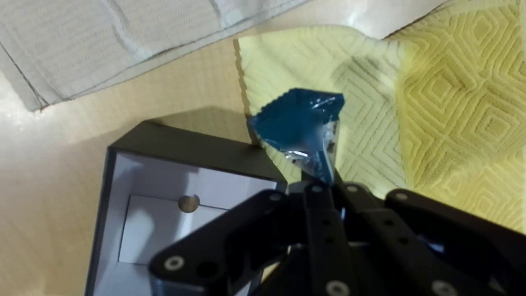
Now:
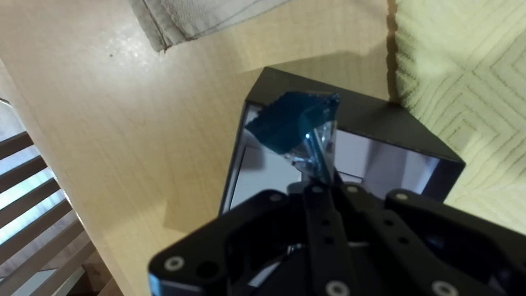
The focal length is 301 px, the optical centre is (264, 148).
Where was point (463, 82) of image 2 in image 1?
hidden
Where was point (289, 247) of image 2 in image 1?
on the gripper
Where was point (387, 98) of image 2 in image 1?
[249, 141]
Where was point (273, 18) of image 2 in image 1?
[145, 81]
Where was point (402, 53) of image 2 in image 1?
[253, 105]
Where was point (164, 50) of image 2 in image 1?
[40, 110]
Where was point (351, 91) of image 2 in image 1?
[219, 137]
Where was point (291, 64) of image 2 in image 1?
[166, 117]
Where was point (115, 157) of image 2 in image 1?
out of view
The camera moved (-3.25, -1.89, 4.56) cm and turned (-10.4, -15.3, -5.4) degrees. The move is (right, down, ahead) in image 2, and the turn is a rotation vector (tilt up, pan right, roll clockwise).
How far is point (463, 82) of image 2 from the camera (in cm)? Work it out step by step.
Same point in image 1: hidden, so can't triangulate
Estimated depth ≈ 23.5 cm
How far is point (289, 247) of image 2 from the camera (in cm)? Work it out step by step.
Same point in image 1: it moves with the camera, so can't triangulate
Estimated depth ≈ 12.5 cm
